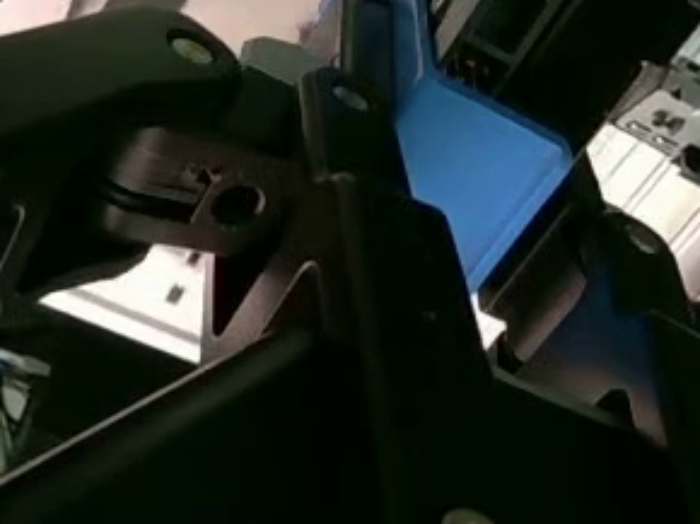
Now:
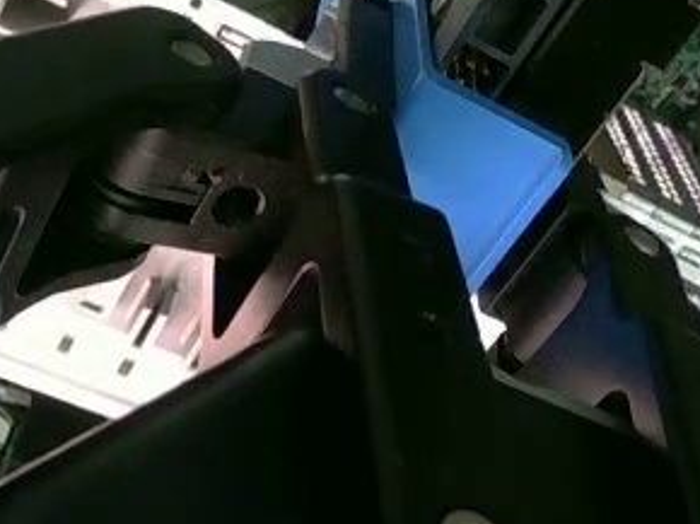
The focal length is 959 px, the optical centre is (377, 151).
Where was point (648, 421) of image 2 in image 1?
on the gripper
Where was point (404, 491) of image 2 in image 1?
on the gripper
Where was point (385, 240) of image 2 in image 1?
on the gripper
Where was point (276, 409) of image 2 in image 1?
on the gripper
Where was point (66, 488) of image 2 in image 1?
on the gripper
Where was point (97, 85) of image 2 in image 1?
on the gripper
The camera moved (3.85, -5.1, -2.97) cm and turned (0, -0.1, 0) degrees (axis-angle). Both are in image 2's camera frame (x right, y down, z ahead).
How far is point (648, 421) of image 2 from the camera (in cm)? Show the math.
In image 1: it moves with the camera, so can't triangulate
Estimated depth ≈ 9.4 cm
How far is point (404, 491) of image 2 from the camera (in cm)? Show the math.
In image 1: it moves with the camera, so can't triangulate
Estimated depth ≈ 6.7 cm
